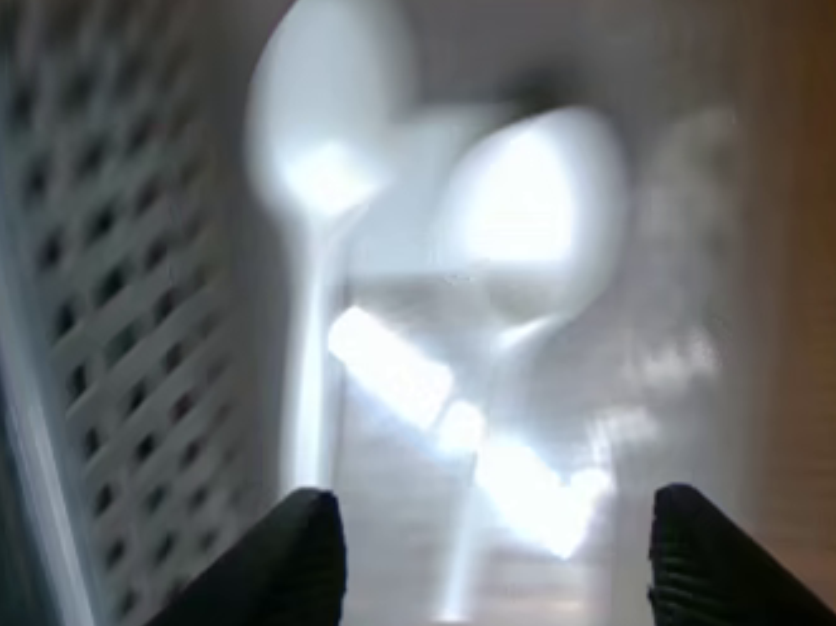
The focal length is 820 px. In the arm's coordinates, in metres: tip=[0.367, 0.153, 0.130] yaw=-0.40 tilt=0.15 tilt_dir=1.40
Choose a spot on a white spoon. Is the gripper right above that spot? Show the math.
White spoon: at (334, 74)
Where the gripper would land: (502, 237)
Error right in the image ≈ -0.045 m
Error up in the image ≈ 0.044 m
Image right, in the arm's axes = (cos(yaw), sin(yaw)) = (cos(-0.40), sin(-0.40)) = (0.921, -0.389)
Image up, in the arm's axes = (-sin(yaw), cos(yaw)) = (0.389, 0.921)
Move = error right * image right + error up * image up = -0.045 * (0.921, -0.389) + 0.044 * (0.389, 0.921) = (-0.024, 0.058) m
New position = tip + move = (0.367, 0.153) + (-0.024, 0.058) = (0.343, 0.211) m
Distance to move = sqrt((-0.024)^2 + 0.058^2) = 0.063 m
Lined up (within 0.02 m)? 0.063 >= 0.02, so no
